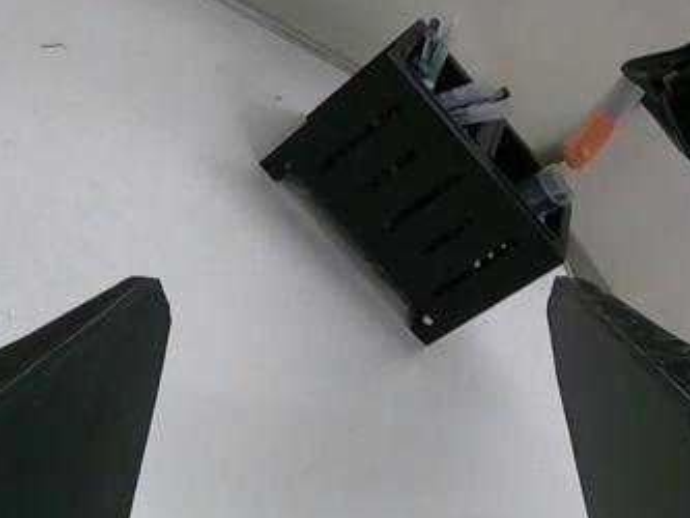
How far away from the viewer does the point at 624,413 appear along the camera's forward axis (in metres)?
0.10

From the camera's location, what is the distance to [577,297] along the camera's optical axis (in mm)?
132

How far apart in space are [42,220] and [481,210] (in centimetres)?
27.7

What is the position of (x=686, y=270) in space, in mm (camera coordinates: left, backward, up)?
(-383, -890, -13)

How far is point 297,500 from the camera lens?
0.44m

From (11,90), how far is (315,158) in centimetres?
20.4

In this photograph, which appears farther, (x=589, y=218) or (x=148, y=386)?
(x=589, y=218)

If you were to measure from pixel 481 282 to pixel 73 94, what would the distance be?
29.4 cm

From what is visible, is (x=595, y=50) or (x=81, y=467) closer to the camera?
(x=81, y=467)

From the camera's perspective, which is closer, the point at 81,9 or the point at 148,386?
the point at 148,386

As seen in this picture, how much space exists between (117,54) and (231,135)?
3.71 inches

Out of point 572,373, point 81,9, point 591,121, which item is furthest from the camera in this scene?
point 591,121

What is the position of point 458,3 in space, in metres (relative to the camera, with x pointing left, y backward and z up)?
(-0.113, -0.784, 0.254)

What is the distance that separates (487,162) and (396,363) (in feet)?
0.51

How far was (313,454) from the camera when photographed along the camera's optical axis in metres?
0.47

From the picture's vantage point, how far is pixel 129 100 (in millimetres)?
517

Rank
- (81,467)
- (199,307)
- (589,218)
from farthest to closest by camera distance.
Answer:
(589,218), (199,307), (81,467)

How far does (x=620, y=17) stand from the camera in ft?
2.77

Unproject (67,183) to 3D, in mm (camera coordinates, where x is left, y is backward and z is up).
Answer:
(150, -444, 41)

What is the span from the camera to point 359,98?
1.765 ft

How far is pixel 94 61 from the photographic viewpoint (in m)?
0.51

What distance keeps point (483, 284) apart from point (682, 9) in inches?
19.16

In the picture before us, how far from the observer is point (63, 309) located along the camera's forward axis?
0.40 meters
